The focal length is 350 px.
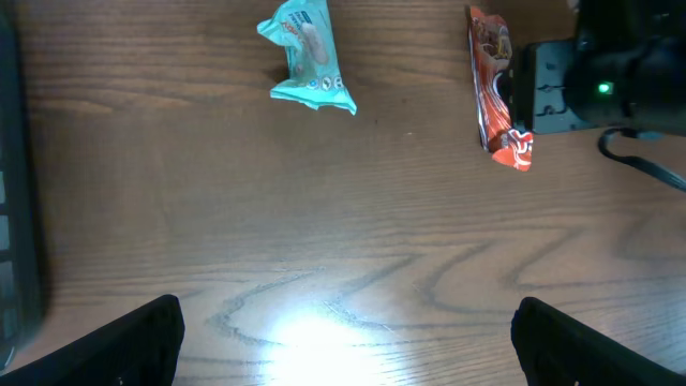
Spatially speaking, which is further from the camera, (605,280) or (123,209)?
(605,280)

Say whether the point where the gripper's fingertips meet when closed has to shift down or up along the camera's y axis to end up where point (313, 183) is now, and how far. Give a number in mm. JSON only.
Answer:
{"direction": "up", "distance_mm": 44}

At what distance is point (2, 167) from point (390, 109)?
1.113 ft

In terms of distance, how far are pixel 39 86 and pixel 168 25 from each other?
0.432 ft

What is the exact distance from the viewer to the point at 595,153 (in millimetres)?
395

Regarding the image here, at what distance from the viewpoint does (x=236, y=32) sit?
1.142 feet

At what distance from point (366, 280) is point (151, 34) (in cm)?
32.2

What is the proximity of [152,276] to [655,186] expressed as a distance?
1.828 ft

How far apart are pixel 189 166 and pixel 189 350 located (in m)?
0.18

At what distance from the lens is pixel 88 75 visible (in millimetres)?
329

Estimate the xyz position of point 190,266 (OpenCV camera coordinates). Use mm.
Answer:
(-149, 70, 334)

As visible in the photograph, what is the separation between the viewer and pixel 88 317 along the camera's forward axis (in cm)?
32.0

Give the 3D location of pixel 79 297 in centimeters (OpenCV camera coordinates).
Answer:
(-24.7, 9.6, 32.0)

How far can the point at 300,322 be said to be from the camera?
344 millimetres

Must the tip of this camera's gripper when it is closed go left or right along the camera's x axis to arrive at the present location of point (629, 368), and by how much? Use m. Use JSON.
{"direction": "right", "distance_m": 0.049}

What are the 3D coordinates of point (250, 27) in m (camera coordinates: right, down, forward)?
(-0.096, -0.168, 0.350)

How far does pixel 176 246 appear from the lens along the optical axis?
0.33 meters

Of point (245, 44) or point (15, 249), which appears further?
point (245, 44)

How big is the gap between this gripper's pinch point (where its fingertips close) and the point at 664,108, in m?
0.19

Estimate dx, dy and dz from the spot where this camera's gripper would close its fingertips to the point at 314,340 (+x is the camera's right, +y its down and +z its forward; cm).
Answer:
(-3.0, 11.2, 25.0)

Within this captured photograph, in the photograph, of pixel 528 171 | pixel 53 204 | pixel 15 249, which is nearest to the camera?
pixel 15 249

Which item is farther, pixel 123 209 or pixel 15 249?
pixel 123 209

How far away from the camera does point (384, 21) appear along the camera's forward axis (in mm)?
369

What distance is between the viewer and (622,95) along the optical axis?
194 mm

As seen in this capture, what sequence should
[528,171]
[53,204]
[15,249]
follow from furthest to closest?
[528,171], [53,204], [15,249]

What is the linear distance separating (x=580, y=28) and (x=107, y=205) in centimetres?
41.4

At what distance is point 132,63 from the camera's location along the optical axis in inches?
13.16
